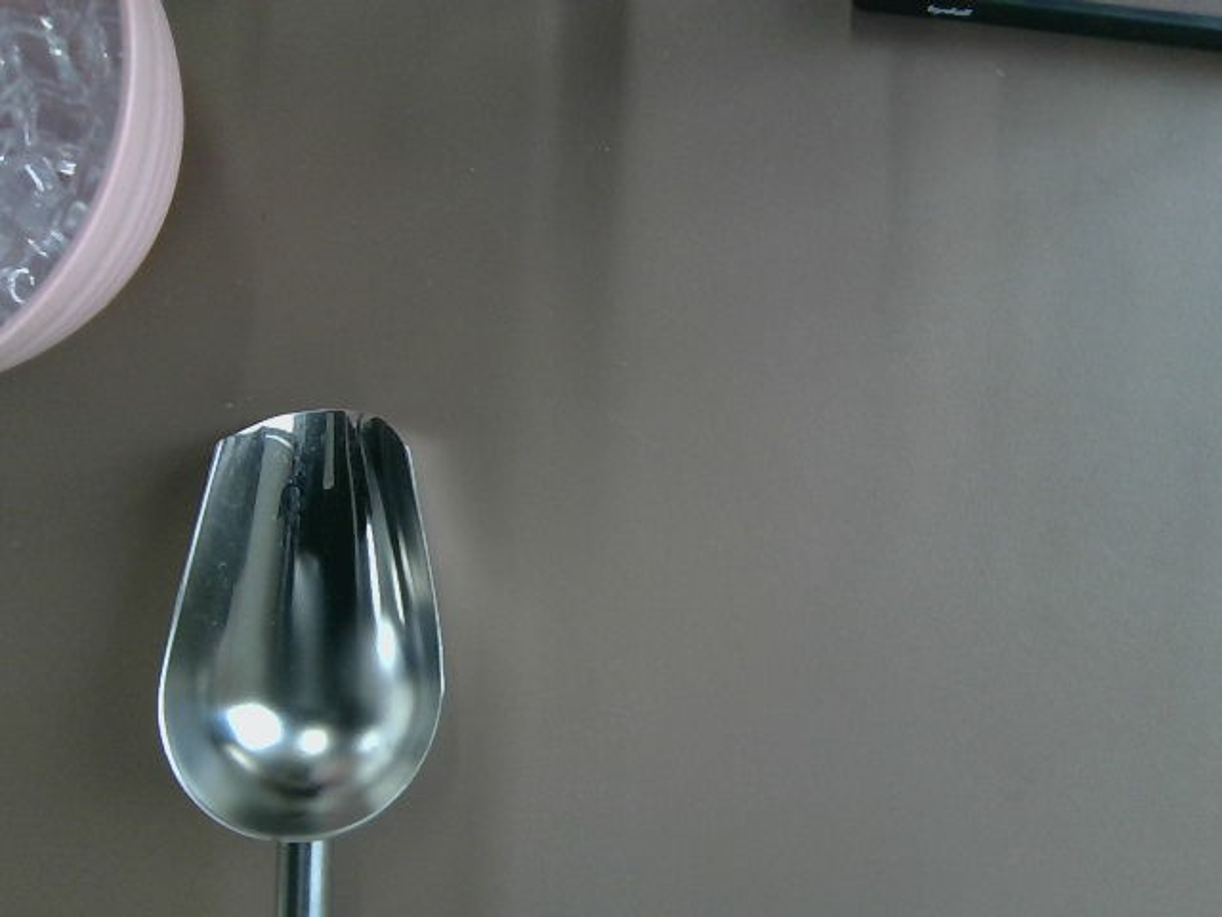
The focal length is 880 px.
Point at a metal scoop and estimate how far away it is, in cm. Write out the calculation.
Pixel: (302, 682)
Edge pixels: (269, 836), (359, 414)
Size in pixels = √((359 - 269)² + (836 - 414)²) = 431 px
True size ≈ 14.9 cm
Distance from the camera = focal length · true size / size in pixels = 880 · 14.9 / 431 = 30.4 cm
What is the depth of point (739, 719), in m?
0.342
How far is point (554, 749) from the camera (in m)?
0.342
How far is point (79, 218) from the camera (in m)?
0.265
